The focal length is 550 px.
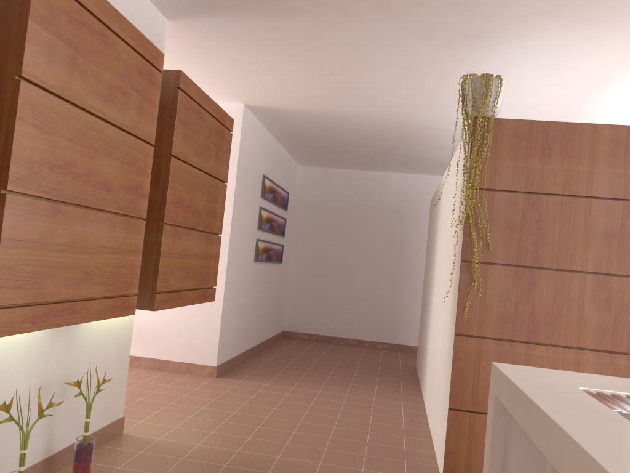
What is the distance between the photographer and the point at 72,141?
6.18 ft

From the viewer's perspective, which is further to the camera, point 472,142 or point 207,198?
point 207,198

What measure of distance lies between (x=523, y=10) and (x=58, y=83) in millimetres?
2249

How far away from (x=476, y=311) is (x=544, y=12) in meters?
1.59

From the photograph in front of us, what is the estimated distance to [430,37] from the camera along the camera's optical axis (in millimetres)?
3213

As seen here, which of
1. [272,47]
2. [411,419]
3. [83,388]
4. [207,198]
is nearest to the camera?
[83,388]

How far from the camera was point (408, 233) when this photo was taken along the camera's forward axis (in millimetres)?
7692

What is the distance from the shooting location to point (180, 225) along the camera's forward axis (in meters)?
2.88

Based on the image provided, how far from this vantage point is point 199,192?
3.11 meters

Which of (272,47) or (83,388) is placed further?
(272,47)

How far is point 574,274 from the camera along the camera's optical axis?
9.49 feet

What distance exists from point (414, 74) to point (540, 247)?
1595 millimetres

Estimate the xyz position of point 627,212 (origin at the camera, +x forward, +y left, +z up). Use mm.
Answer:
(2873, -1647, 128)

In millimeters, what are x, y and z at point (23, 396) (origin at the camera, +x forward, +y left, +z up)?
(2319, 1238, -679)

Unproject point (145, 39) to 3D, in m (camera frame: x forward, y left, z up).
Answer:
(2.33, 0.72, 0.84)

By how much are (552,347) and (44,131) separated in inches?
101

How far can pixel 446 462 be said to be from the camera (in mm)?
2927

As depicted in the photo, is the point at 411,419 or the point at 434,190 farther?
the point at 434,190

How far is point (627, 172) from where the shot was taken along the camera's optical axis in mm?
2884

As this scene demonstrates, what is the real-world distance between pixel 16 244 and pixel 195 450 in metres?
1.85

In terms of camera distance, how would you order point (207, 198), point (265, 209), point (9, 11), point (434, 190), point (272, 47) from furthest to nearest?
point (434, 190), point (265, 209), point (272, 47), point (207, 198), point (9, 11)

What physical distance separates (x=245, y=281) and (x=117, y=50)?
3.70 metres

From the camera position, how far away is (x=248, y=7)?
3.06 m
